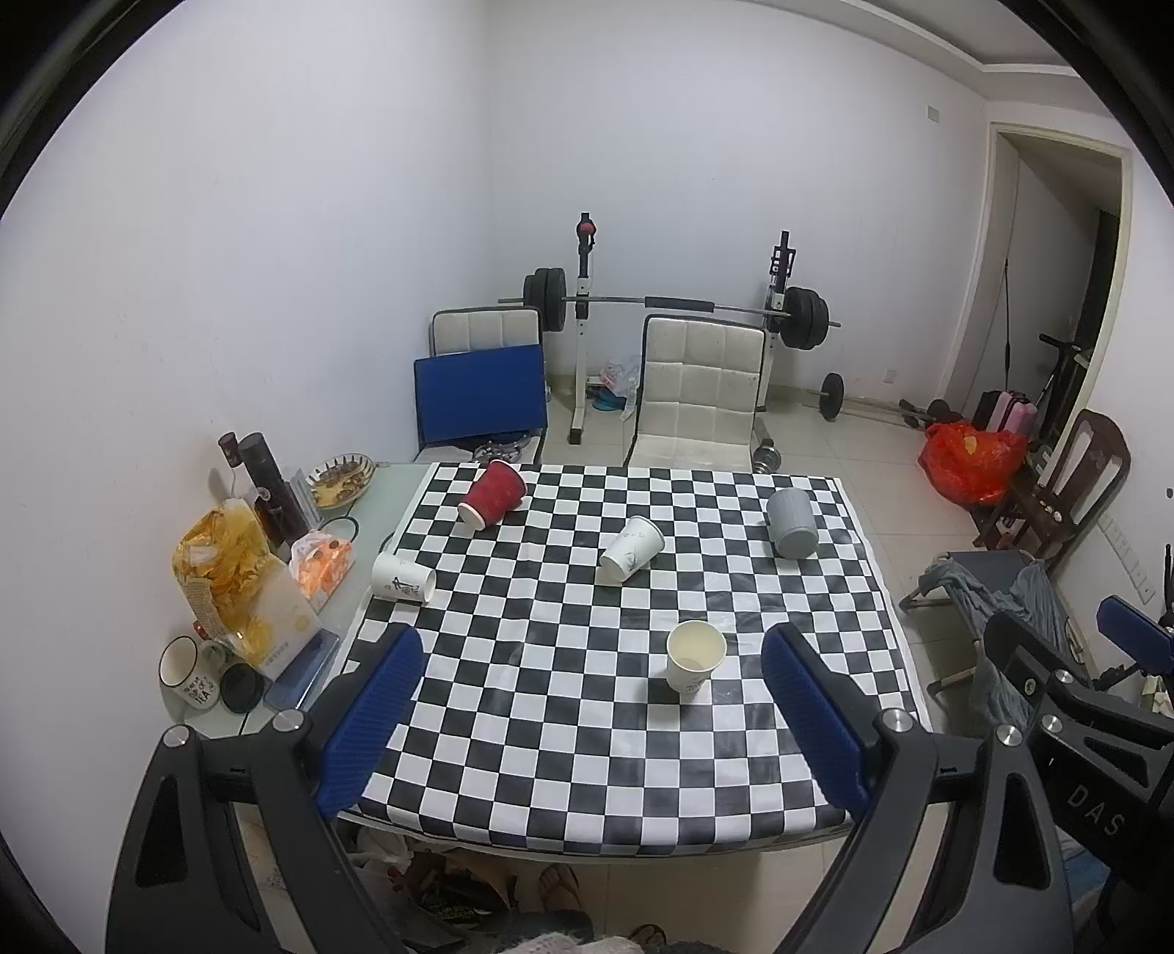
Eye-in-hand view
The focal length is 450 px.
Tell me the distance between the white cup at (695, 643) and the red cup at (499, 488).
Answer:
432 mm.
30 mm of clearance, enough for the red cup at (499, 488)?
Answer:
No.
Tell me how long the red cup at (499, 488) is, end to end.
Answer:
125 mm.
